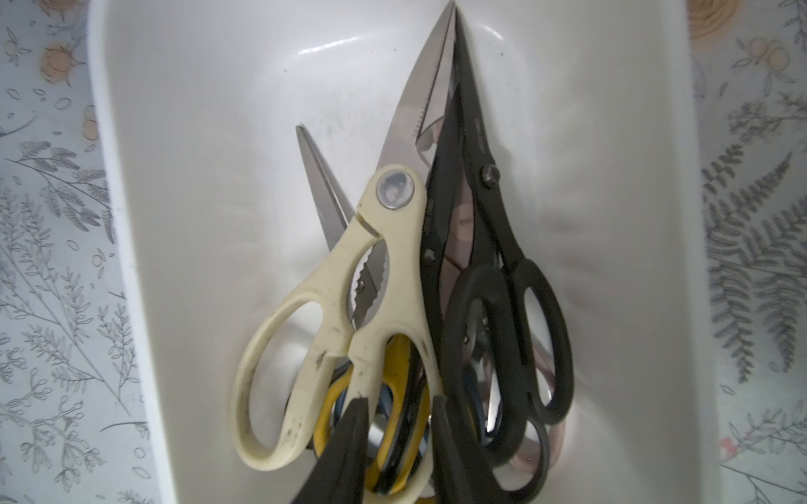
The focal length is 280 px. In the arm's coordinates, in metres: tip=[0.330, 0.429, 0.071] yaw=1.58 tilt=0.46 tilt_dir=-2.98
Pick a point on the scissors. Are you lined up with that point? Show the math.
Scissors: at (391, 211)
Where the gripper would land: (403, 400)
Offset right in the picture ≈ -0.005 m
Offset up in the picture ≈ 0.065 m
Picture right, in the arm's axes = (cos(yaw), sin(yaw)) = (cos(1.58), sin(1.58)) = (-0.009, 1.000)
Picture up, in the arm's axes = (-sin(yaw), cos(yaw)) = (-1.000, -0.009)
Move = offset right × picture right + offset up × picture up = -0.005 × (-0.009, 1.000) + 0.065 × (-1.000, -0.009) = (-0.065, -0.006) m
Target = tip + move = (0.330, 0.429) + (-0.065, -0.006) = (0.265, 0.423) m
Length of the move = √((-0.065)² + (-0.006)²) = 0.065 m
Lined up (within 0.02 m)? 0.065 ≥ 0.02, so no
